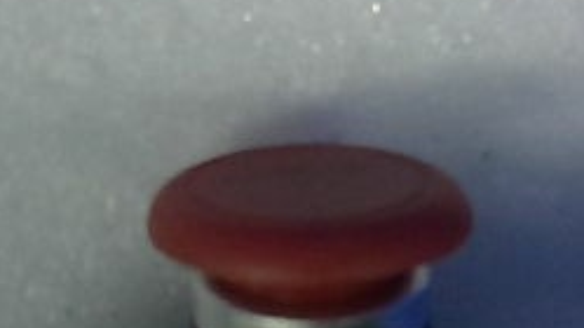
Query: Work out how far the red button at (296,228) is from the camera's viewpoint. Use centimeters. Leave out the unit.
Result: 13.0
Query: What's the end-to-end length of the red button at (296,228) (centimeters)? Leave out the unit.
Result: 4.0
